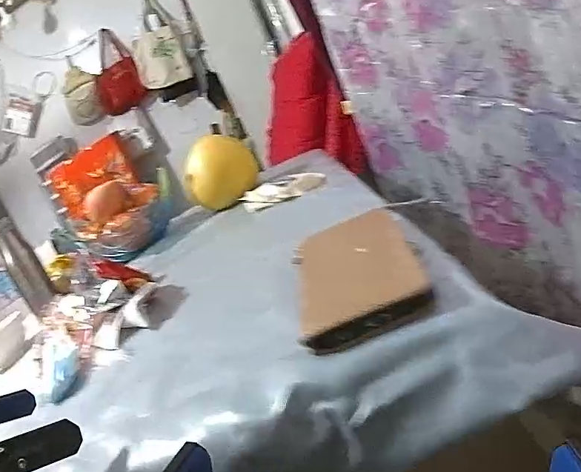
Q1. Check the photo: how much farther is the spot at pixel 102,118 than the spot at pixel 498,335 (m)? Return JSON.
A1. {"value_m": 2.3}

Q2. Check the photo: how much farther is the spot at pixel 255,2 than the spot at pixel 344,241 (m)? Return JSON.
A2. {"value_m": 2.0}

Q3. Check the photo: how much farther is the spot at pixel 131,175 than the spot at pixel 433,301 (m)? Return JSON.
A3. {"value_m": 2.1}

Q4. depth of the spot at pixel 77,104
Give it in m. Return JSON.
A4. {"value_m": 2.5}

